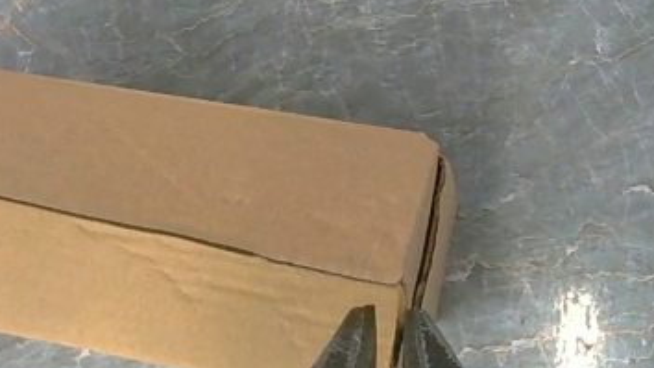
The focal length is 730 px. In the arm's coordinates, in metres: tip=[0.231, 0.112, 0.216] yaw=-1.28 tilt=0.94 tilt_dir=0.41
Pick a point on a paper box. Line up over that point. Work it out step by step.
Paper box: at (161, 230)
Going straight down, the gripper lands at: (463, 293)
Gap right in the picture ≈ -0.056 m
Gap up in the picture ≈ 0.021 m
Picture right, in the arm's axes = (cos(yaw), sin(yaw)) = (cos(-1.28), sin(-1.28)) = (0.287, -0.958)
Picture up, in the arm's axes = (-sin(yaw), cos(yaw)) = (0.958, 0.287)
Move = gap right · picture right + gap up · picture up = -0.056 · (0.287, -0.958) + 0.021 · (0.958, 0.287) = (0.004, 0.060) m
New position = tip + move = (0.231, 0.112) + (0.004, 0.060) = (0.235, 0.172) m
Distance to move = √(0.004² + 0.060²) = 0.060 m
Lined up to begin with (within 0.02 m)? 0.060 ≥ 0.02, so no
